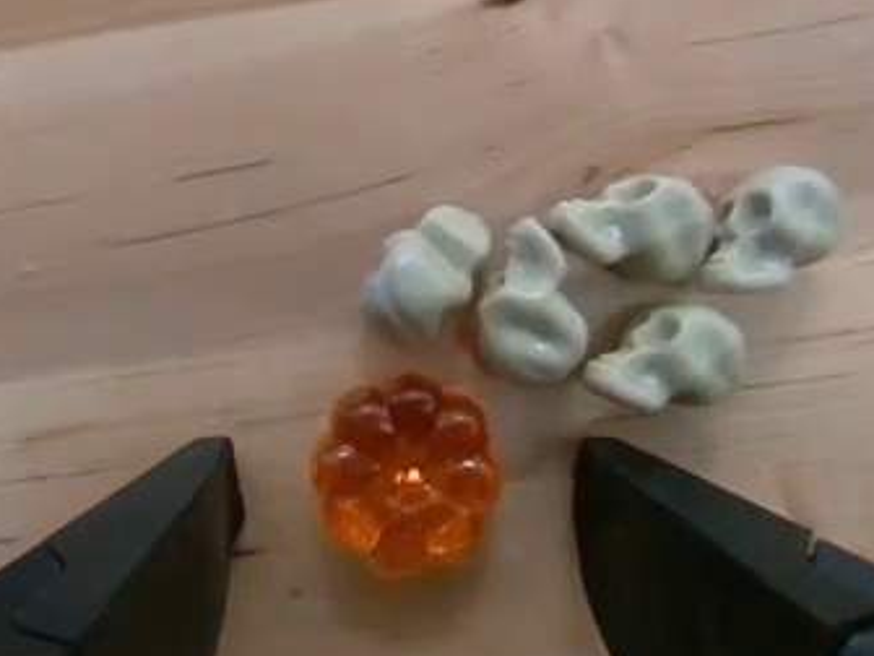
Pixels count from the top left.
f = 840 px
- Looking at this photo, what's the depth of the tiny orange pumpkin? Tell me briefly.
- The camera is 9.9 centimeters from the tiny orange pumpkin.
